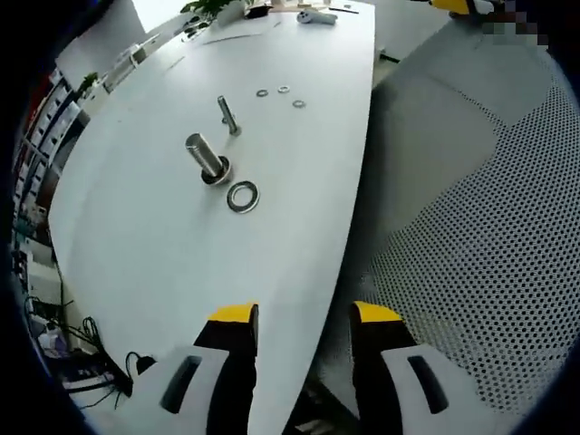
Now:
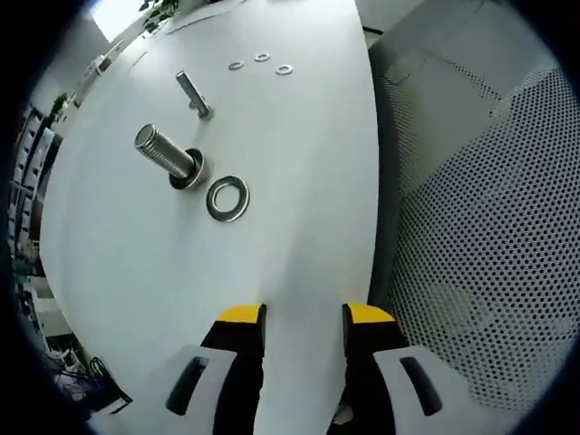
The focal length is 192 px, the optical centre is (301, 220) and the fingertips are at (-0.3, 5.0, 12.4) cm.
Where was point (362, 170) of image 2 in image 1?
[346, 190]
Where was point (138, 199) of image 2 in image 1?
[167, 186]
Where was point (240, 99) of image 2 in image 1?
[263, 123]
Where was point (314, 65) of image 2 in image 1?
[325, 102]
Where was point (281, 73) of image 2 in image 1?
[297, 106]
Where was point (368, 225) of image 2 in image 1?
[344, 231]
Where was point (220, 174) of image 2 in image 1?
[241, 178]
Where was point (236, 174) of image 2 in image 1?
[252, 181]
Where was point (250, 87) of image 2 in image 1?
[272, 113]
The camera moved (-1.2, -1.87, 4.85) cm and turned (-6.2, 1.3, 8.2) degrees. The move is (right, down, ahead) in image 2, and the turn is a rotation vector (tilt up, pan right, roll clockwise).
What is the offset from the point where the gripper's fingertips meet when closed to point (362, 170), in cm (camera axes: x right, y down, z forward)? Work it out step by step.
In image 1: (346, 190)
Lens distortion: too large to triangulate
Estimated depth ~ 14.0 cm
Right of the camera ~ 4.8 cm
Down from the camera ~ -3.8 cm
Offset = (right, down, depth) - fingertips = (4.8, -3.8, 14.0) - (-0.3, 5.0, 12.4) = (5.1, -8.8, 1.6) cm
Between the fingers? no
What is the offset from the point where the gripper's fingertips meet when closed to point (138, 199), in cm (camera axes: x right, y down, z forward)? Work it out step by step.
In image 1: (167, 186)
Lens distortion: too large to triangulate
Estimated depth ~ 14.3 cm
Right of the camera ~ -16.7 cm
Down from the camera ~ -2.1 cm
Offset = (right, down, depth) - fingertips = (-16.7, -2.1, 14.3) - (-0.3, 5.0, 12.4) = (-16.4, -7.1, 1.9) cm
Between the fingers? no
